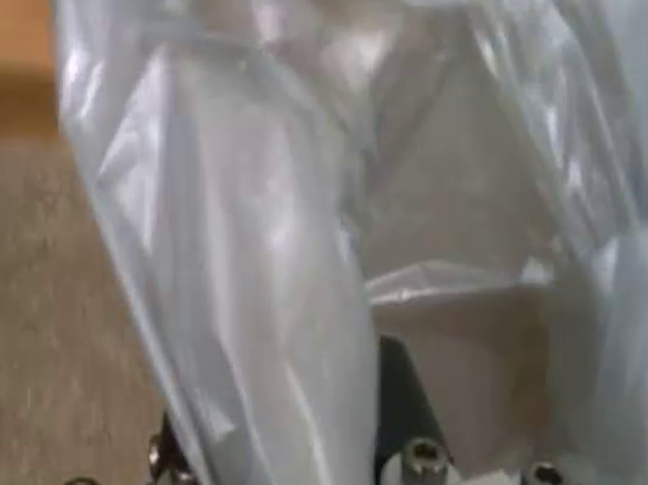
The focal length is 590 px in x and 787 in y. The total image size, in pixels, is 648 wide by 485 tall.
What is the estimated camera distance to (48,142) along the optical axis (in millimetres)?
422

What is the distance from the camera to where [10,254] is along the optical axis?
1.248 feet

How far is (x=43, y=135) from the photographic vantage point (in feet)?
1.368

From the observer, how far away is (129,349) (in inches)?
14.61

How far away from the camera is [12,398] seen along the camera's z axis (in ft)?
1.119

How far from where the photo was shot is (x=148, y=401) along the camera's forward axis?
0.359 meters
